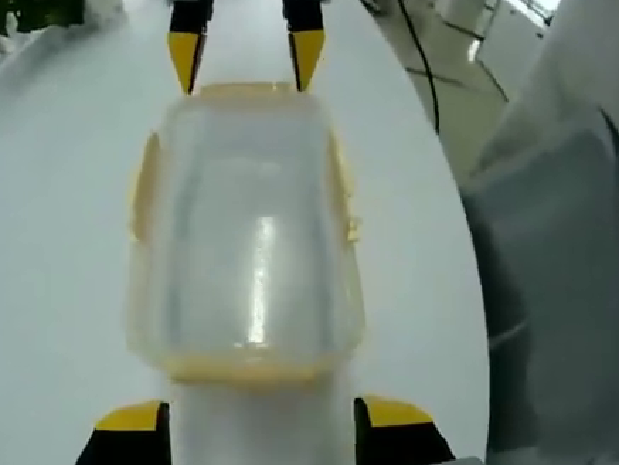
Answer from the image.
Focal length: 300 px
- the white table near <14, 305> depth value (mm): 157
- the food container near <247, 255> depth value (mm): 211
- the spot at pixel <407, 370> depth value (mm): 190
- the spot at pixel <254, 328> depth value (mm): 189
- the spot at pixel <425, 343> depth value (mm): 201
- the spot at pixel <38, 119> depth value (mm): 255
